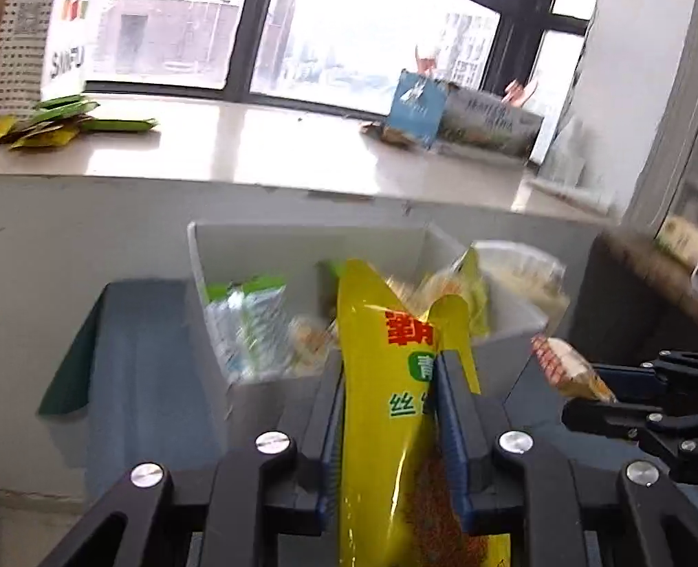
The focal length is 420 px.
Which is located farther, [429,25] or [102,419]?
[429,25]

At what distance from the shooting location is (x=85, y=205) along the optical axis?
0.404 metres

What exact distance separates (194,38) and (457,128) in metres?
0.644

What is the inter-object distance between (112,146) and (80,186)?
0.117 meters

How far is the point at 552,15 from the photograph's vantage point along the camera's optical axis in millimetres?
910

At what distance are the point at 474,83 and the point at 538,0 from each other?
33.3 cm

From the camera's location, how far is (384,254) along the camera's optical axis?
1.625 feet

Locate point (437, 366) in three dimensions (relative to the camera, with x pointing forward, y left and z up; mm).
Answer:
(118, -25, -24)

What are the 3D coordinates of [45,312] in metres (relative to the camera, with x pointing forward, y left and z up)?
(0.446, 0.396, -0.045)

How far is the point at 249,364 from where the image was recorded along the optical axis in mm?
324

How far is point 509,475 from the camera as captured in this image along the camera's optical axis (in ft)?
0.246

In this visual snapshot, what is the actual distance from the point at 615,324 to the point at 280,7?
1.197 meters

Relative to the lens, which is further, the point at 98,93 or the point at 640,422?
the point at 98,93

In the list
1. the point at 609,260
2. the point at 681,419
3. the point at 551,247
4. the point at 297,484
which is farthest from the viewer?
the point at 609,260

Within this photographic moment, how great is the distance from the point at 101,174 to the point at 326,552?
423mm

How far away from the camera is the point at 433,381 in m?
0.120

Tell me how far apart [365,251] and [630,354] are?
3.917ft

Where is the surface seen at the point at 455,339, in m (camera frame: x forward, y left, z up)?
(0.140, -0.036, -0.020)

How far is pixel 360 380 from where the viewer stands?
11.4 cm

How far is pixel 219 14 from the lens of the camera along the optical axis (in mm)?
795

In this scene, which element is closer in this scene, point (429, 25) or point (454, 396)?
point (454, 396)

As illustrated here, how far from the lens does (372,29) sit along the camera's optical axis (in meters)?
0.933

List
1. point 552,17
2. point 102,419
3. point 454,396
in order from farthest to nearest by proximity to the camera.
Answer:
point 552,17 → point 102,419 → point 454,396
